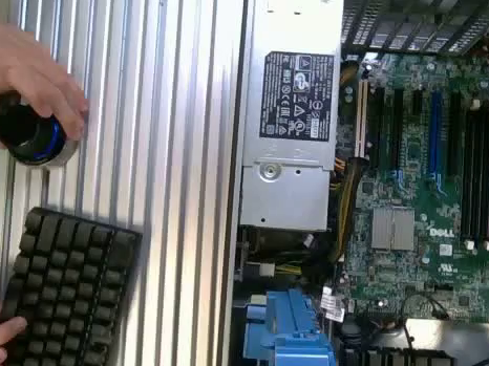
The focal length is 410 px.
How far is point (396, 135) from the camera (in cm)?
44.1
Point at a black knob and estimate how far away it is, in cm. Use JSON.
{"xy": [34, 136], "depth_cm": 42.1}
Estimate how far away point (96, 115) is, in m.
0.474
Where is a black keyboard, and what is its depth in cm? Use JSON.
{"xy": [60, 331], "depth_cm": 42.5}
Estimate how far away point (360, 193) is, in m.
0.442
